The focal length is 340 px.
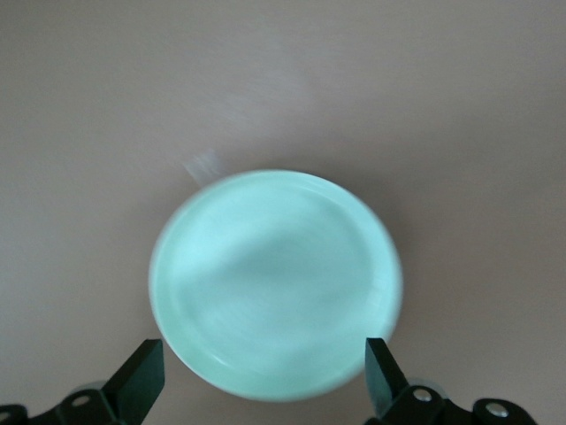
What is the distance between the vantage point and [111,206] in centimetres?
25.4

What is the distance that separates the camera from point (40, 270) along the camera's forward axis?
262 mm

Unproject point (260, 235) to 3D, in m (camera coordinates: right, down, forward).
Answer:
(-0.019, 0.015, 0.261)

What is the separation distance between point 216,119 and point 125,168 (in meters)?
0.076

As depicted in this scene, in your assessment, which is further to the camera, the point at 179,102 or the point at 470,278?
the point at 470,278

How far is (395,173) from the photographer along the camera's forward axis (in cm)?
25.9

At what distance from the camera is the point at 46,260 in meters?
0.260

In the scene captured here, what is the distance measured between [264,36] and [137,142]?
0.116m

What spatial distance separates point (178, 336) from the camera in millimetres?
270

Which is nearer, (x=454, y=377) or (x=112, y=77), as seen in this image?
(x=112, y=77)

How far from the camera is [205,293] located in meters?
0.269

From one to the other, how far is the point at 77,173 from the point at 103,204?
0.092 ft

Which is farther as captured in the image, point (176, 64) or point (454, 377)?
point (454, 377)

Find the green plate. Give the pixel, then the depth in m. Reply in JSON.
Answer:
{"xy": [275, 285], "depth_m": 0.273}

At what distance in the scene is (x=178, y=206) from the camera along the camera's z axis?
0.839ft

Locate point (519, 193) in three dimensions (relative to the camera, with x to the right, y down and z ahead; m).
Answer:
(0.183, -0.018, 0.267)

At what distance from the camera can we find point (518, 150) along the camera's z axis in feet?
0.850

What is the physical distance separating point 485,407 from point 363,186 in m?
0.181
